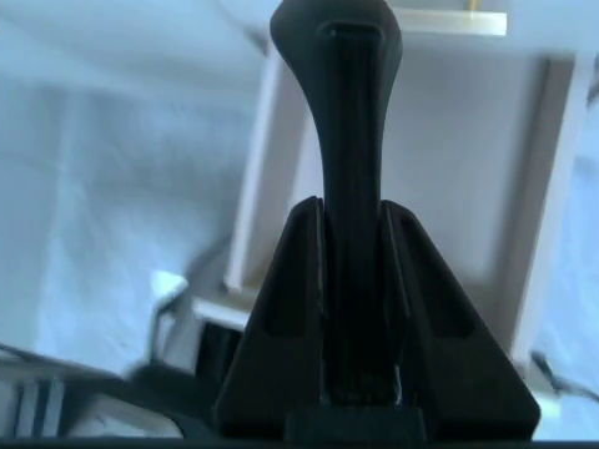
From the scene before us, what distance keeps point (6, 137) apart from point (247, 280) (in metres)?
0.93

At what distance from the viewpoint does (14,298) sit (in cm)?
121.9

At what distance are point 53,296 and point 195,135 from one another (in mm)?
726

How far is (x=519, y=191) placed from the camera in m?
0.55

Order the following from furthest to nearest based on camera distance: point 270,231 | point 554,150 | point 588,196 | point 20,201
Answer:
point 20,201 → point 588,196 → point 270,231 → point 554,150

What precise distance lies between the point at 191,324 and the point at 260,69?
541mm

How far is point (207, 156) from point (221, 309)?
0.76 m

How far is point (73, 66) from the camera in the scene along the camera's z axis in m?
0.74

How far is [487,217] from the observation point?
1.850 feet

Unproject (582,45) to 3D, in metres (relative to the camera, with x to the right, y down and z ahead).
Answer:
(0.218, -0.138, 0.298)

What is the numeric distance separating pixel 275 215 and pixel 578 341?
0.73 meters

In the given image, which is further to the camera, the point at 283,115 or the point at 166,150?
the point at 166,150

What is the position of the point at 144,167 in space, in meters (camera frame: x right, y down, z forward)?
(-0.460, -0.168, 1.231)

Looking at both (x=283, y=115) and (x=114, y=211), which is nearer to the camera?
(x=283, y=115)

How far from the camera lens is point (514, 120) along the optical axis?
54.9 centimetres

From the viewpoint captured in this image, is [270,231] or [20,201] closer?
[270,231]

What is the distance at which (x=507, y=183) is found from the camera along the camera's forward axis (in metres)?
0.55

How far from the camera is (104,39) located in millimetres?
532

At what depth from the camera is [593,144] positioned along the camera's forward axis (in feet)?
1.90

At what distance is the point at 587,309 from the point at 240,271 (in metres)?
0.76

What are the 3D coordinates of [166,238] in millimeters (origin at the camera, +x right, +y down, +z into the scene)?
(-391, 44, 1222)

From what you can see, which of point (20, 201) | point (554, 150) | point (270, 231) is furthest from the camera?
point (20, 201)

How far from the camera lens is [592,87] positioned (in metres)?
0.37
